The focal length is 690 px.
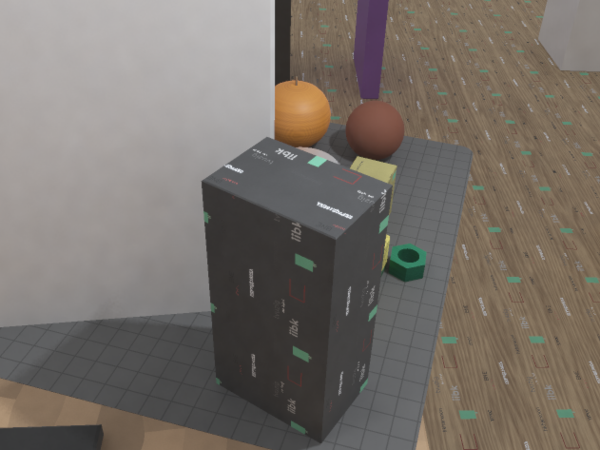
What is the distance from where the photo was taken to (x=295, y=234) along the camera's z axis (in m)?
0.39

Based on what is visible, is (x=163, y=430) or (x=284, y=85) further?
(x=284, y=85)

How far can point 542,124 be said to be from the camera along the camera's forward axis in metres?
2.63

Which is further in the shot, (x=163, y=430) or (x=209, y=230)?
(x=163, y=430)

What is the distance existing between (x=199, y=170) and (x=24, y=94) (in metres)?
0.12

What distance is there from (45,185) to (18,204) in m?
0.03

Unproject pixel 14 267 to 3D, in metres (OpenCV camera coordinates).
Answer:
(-0.217, 0.033, 0.538)

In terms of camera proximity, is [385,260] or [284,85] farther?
[284,85]

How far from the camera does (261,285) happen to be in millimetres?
436

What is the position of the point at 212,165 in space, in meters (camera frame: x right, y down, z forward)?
(-0.063, -0.043, 0.504)

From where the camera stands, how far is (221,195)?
41.3cm

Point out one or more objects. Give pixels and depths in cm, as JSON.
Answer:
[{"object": "ball", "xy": [375, 129], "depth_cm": 74.5}, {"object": "box", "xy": [294, 281], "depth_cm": 41.4}, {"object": "nut", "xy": [407, 263], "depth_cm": 62.2}]

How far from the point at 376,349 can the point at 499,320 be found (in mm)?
1311

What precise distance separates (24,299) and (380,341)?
287 millimetres

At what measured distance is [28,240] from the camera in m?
0.52

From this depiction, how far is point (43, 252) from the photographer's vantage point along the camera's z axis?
20.99 inches

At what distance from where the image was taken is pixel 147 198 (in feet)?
1.69

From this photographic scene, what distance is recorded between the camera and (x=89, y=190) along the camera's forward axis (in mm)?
505
